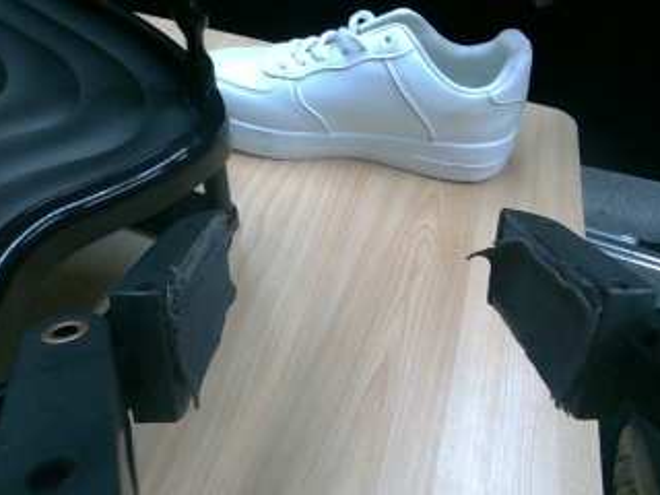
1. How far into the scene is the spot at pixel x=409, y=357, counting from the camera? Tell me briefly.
In camera coordinates, the spot at pixel x=409, y=357 has a depth of 26.5cm.
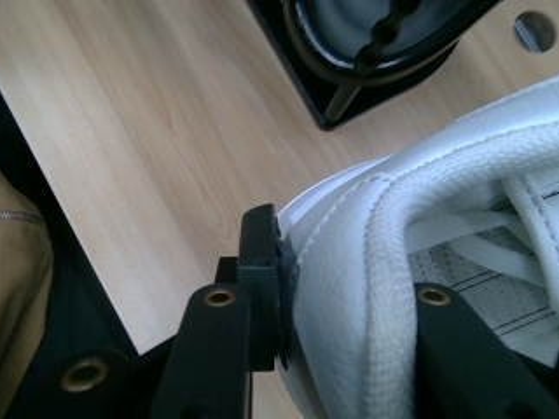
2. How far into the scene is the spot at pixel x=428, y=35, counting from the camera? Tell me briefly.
In camera coordinates, the spot at pixel x=428, y=35 has a depth of 26.2cm.
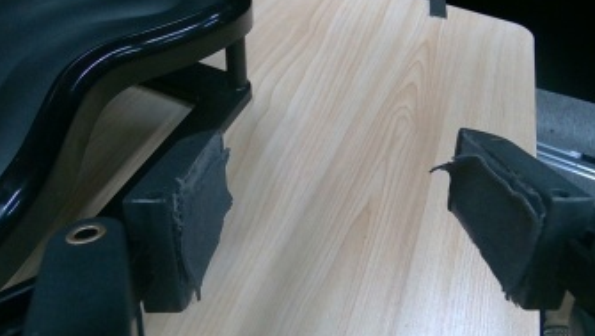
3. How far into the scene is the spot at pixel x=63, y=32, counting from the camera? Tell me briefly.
In camera coordinates, the spot at pixel x=63, y=32 has a depth of 19.9cm.
